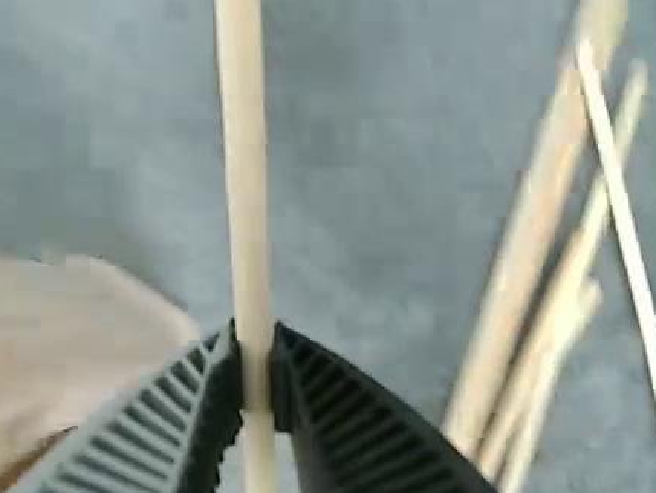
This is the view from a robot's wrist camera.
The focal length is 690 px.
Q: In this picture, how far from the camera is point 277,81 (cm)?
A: 25.7 cm.
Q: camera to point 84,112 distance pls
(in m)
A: 0.266 m.
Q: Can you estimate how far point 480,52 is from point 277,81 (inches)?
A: 2.9 in.
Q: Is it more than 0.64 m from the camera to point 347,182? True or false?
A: False.
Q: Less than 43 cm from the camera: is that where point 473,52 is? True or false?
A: True.
